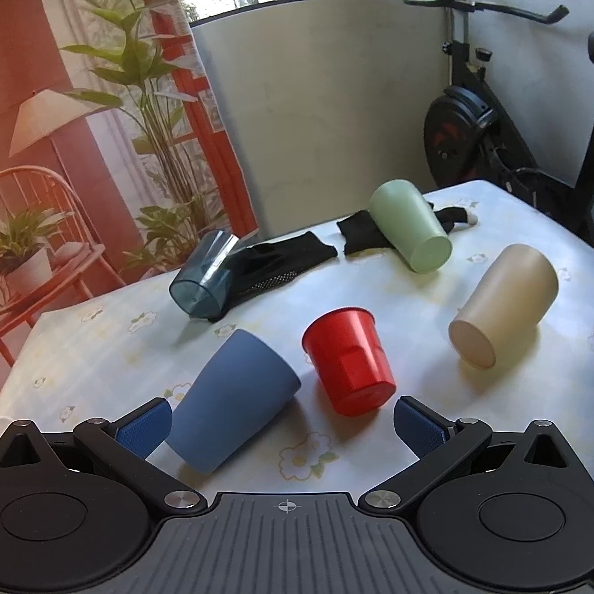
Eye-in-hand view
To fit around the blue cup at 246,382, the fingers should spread 6.1 centimetres.
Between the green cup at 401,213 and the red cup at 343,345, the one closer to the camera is the red cup.
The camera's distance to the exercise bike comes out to 85.4 centimetres.
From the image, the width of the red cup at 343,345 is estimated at 5.2 centimetres.
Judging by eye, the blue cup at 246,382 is 23.7 centimetres from the camera.
